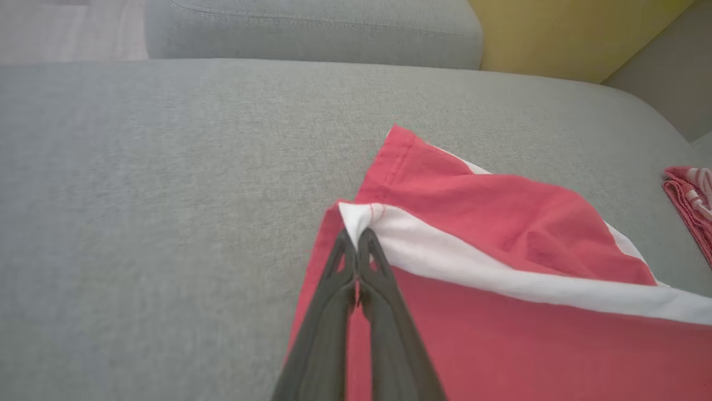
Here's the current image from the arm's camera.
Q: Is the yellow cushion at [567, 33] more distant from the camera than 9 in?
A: yes
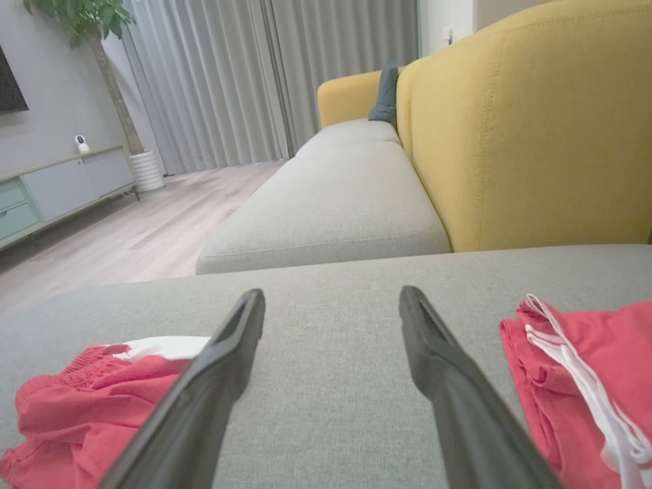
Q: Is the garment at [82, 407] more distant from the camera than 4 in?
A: yes
